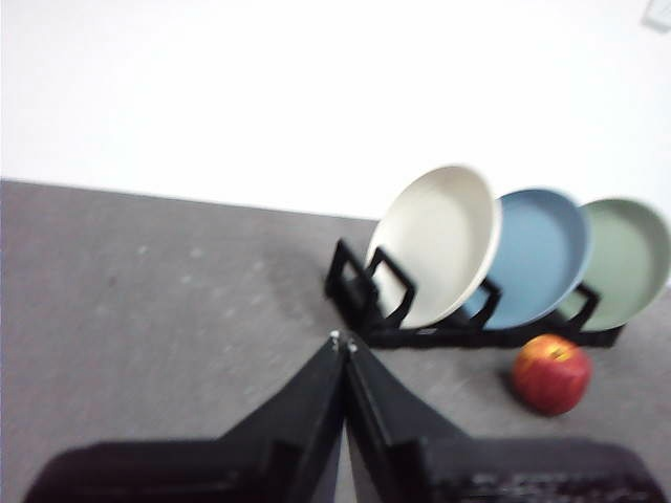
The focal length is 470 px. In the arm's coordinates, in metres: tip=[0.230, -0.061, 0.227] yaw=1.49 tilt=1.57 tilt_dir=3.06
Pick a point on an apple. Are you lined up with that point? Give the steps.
Apple: at (553, 369)
Going straight down, the gripper lands: below the picture
Offset right in the picture ≈ 0.249 m
Offset up in the picture ≈ 0.286 m
Picture right, in the arm's axes = (cos(yaw), sin(yaw)) = (cos(1.49), sin(1.49)) = (0.081, 0.997)
Picture up, in the arm's axes = (-sin(yaw), cos(yaw)) = (-0.997, 0.081)
Move = offset right · picture right + offset up · picture up = 0.249 · (0.081, 0.997) + 0.286 · (-0.997, 0.081) = (-0.265, 0.271) m
Goal = tip + move = (0.230, -0.061) + (-0.265, 0.271) = (-0.035, 0.210) m
Distance to move = √((-0.265)² + 0.271²) = 0.379 m
Lined up (within 0.02 m)? 0.379 ≥ 0.02, so no
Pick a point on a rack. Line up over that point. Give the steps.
Rack: at (354, 296)
Going straight down, the gripper lands: below the picture
Offset right in the picture ≈ 0.052 m
Offset up in the picture ≈ 0.372 m
Picture right, in the arm's axes = (cos(yaw), sin(yaw)) = (cos(1.49), sin(1.49)) = (0.081, 0.997)
Picture up, in the arm's axes = (-sin(yaw), cos(yaw)) = (-0.997, 0.081)
Move = offset right · picture right + offset up · picture up = 0.052 · (0.081, 0.997) + 0.372 · (-0.997, 0.081) = (-0.367, 0.082) m
Goal = tip + move = (0.230, -0.061) + (-0.367, 0.082) = (-0.137, 0.021) m
Distance to move = √((-0.367)² + 0.082²) = 0.376 m
Lined up before moving (within 0.02 m)? 0.376 ≥ 0.02, so no
